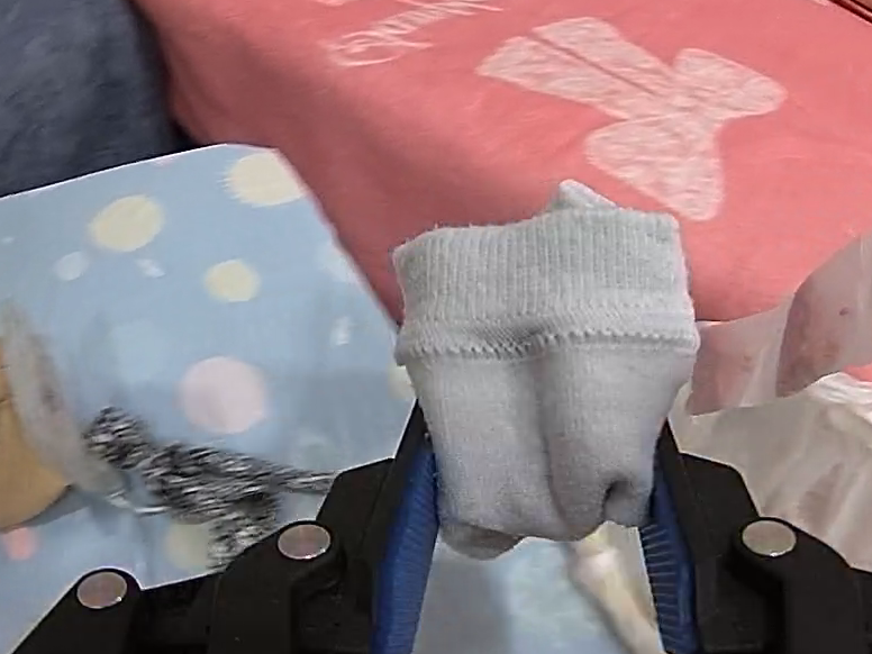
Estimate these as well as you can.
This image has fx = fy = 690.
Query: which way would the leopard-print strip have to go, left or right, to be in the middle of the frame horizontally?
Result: Right
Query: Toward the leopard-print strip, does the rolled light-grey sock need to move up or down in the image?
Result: Down
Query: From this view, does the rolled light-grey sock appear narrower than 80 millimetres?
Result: Yes
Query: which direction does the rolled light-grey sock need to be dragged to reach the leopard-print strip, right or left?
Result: Left
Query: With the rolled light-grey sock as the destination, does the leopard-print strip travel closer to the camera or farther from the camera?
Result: Closer
